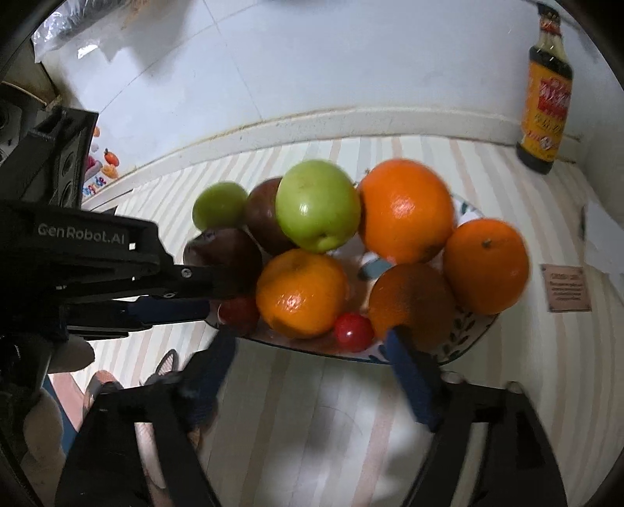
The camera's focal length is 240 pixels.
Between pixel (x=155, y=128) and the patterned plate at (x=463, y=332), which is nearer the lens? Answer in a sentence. The patterned plate at (x=463, y=332) is nearer the lens.
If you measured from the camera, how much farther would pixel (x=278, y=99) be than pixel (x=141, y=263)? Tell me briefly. by 0.216 m
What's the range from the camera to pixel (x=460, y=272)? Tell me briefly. 0.119 m, roughly.
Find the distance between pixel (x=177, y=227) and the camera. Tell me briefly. Depth: 0.319 m.
